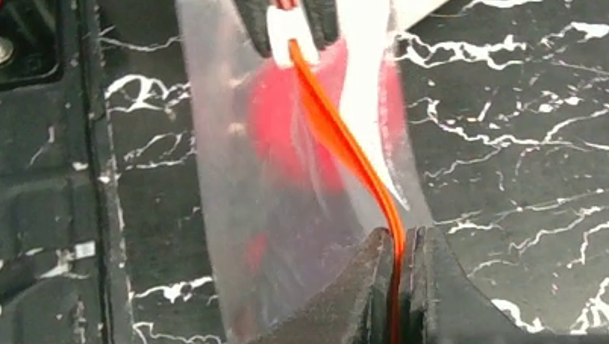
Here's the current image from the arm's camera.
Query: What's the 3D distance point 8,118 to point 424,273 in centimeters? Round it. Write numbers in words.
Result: Thirty-eight centimetres
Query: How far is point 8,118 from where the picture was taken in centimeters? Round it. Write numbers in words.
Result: Forty-four centimetres
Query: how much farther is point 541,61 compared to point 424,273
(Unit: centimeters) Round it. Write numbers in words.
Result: Thirty-four centimetres
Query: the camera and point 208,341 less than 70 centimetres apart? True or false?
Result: True
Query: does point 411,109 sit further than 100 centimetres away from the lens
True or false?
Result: False
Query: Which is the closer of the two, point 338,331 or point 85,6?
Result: Point 338,331
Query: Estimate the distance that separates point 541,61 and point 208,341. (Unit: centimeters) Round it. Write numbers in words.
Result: Twenty-nine centimetres
